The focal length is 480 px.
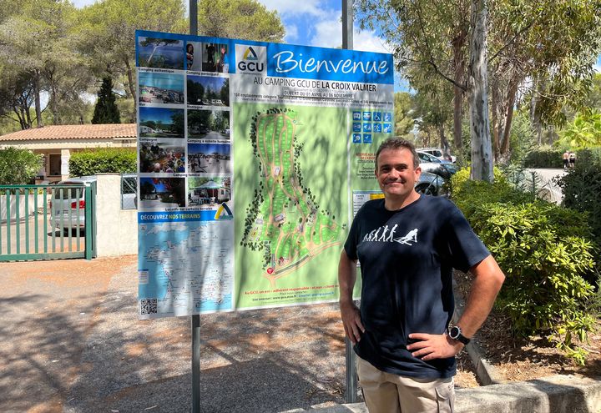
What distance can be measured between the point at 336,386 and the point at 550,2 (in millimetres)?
9798

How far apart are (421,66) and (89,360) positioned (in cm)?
1067

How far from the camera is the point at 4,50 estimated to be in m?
31.8

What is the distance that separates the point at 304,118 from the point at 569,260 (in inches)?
85.0

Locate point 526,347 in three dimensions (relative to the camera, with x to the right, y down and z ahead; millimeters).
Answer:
(1801, 1125, 3855)

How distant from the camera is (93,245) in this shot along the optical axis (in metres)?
9.04

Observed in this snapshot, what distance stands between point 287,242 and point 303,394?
128cm

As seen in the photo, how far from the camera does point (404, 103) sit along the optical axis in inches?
2579

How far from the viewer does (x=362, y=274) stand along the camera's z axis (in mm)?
2164

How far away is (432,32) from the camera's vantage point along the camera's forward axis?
11805 mm

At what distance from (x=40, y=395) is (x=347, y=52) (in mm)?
3403

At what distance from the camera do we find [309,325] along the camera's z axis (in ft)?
17.0

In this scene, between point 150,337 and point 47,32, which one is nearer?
point 150,337

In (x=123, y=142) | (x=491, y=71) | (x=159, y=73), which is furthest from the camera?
(x=123, y=142)

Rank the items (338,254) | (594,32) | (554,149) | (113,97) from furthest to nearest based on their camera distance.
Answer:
1. (554,149)
2. (113,97)
3. (594,32)
4. (338,254)

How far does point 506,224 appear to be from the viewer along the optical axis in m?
3.73

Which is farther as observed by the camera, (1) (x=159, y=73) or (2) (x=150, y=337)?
(2) (x=150, y=337)

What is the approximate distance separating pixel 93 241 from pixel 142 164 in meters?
7.03

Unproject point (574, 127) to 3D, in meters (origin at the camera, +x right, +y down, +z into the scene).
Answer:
(19.96, -5.77, 35.19)

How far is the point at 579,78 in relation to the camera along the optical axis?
13086 mm

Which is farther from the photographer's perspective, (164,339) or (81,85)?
(81,85)

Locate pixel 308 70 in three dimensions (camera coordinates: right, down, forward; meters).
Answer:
(0.05, -0.88, 3.12)

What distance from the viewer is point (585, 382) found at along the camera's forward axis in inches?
123
